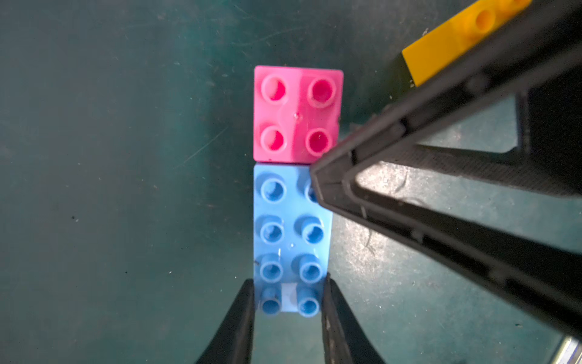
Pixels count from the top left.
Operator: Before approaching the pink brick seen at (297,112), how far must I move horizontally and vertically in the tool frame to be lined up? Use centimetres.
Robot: The alignment correction needed for the pink brick seen at (297,112) in the gripper's own frame is 0.4 centimetres to the right and 7.3 centimetres up.
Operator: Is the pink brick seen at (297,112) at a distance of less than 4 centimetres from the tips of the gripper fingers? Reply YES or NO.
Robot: NO
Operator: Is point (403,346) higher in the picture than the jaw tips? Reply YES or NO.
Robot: NO.
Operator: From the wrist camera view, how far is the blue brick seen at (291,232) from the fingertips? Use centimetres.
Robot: The blue brick seen at (291,232) sits 3.0 centimetres from the gripper's fingertips.
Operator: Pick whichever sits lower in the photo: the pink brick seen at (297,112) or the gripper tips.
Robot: The gripper tips are lower in the photo.
